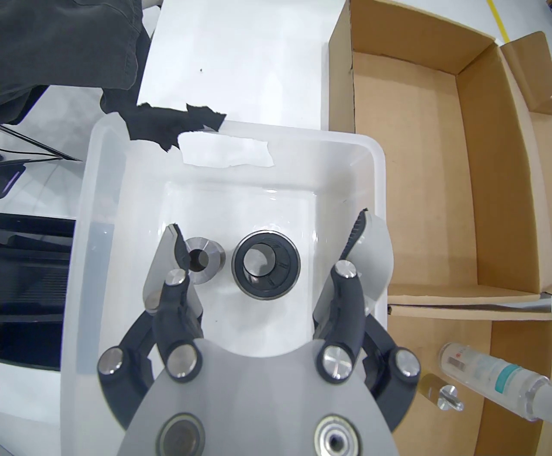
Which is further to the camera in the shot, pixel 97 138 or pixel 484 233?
pixel 484 233

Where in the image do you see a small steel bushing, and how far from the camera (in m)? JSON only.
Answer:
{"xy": [206, 260], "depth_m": 0.171}

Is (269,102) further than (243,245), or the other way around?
(269,102)

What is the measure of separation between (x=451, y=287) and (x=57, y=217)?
26.67 inches

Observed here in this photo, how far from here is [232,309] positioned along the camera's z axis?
210 mm

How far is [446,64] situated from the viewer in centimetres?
26.7

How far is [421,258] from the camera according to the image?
0.773 ft

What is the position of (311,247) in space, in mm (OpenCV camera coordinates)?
(45, 31, 226)

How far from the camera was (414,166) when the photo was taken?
0.251 meters

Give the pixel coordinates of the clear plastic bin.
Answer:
(371,148)

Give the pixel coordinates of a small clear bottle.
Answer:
[491,371]

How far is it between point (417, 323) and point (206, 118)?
0.292 metres

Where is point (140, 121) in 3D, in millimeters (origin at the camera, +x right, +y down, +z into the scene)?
(-83, -63, 129)

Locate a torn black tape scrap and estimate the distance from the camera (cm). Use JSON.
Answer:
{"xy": [172, 123], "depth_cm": 13.1}

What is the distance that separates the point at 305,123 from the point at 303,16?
17.0 cm

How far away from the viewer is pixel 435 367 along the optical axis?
0.218m

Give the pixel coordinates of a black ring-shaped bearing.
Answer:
[265, 264]

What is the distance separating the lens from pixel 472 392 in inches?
8.57

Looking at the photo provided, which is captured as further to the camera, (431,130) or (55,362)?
(55,362)

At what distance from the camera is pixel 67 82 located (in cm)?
24.7

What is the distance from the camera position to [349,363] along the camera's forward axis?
56mm

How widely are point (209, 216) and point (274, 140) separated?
0.115 metres
